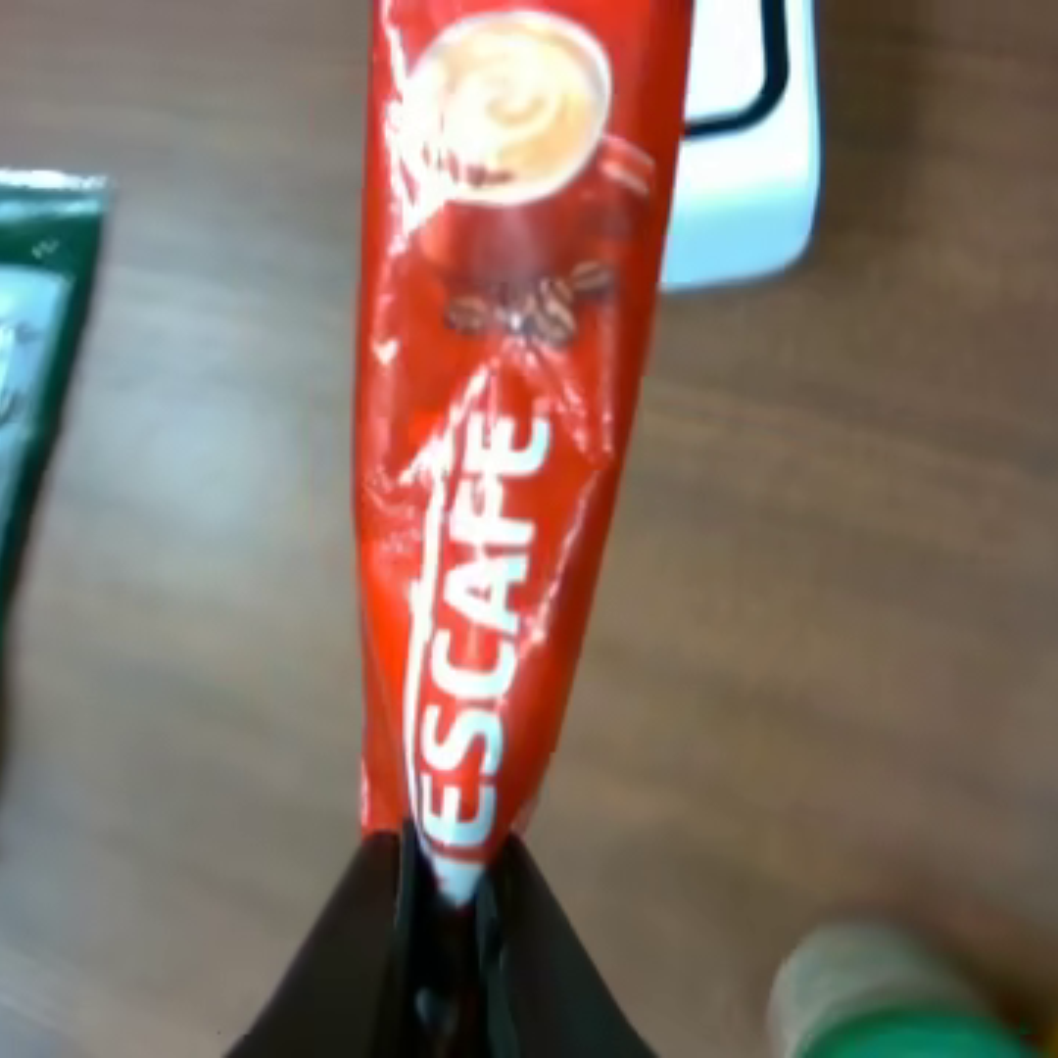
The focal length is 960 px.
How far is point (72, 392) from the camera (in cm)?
39.2
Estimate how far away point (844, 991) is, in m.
0.274
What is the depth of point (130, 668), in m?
0.374
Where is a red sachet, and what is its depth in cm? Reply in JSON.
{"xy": [524, 133], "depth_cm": 7.9}
